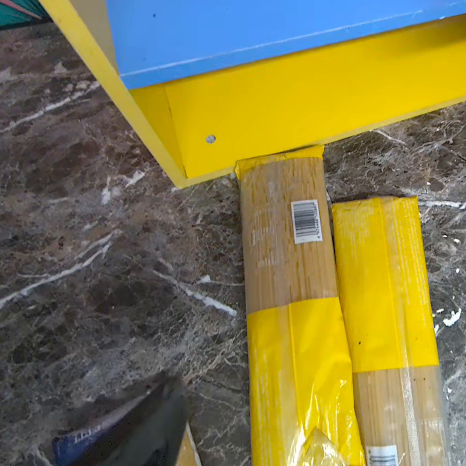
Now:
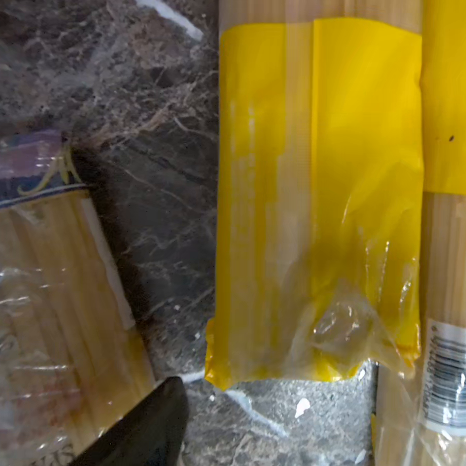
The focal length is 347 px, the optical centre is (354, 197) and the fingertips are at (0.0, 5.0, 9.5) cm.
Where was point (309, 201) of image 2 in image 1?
[294, 392]
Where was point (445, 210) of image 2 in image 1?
[363, 381]
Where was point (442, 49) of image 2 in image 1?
[349, 300]
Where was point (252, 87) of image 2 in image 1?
[264, 339]
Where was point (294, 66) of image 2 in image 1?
[282, 326]
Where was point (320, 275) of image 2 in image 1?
[304, 432]
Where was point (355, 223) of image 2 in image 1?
[317, 398]
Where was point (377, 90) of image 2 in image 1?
[320, 329]
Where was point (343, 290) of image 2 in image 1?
[317, 438]
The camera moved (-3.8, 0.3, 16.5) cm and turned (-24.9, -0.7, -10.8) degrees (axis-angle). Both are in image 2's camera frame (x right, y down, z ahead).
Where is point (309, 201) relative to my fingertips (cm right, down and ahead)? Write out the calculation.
Same point in image 1: (294, 392)
Lens distortion: small, but non-square pixels can throw off triangulation
Depth by eye ≈ 12.0 cm
Right of the camera = (x − centre x) × depth ÷ focal length = (309 − 354) × 12.0 ÷ 347 = -1.6 cm
Down from the camera = (y − centre y) × depth ÷ focal length = (201 − 197) × 12.0 ÷ 347 = 0.1 cm
Offset = (right, down, depth) − fingertips = (-1.6, 0.1, 12.0) − (0.0, 5.0, 9.5) = (-1.6, -4.9, 2.5) cm
Between the fingers? no
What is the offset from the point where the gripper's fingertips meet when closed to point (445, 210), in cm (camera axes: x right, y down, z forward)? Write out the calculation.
Same point in image 1: (363, 381)
Lens distortion: small
Corrected for the turn = (363, 381) rotated by (24.9, 0.7, 10.8) degrees = (349, 215)
Disparity in x = 349 − 445 = -96 px
Pixels from centre = 349 − 354 = -5 px
Depth = (focal length × move right − pixels from centre × move ahead) ÷ disparity = (347 × (-3.8) − (-5) × 16.5) ÷ (-96) = (-1318.6 − (-82.5)) ÷ (-96) = -1236.1 ÷ (-96) = 12.9 cm
Right of the camera = (x − centre x) × depth ÷ focal length = (445 − 354) × 12.9 ÷ 347 = 3.4 cm
Down from the camera = (y − centre y) × depth ÷ focal length = (210 − 197) × 12.9 ÷ 347 = 0.5 cm
Offset = (right, down, depth) − fingertips = (3.4, 0.5, 12.9) − (0.0, 5.0, 9.5) = (3.4, -4.5, 3.4) cm
Between the fingers? no
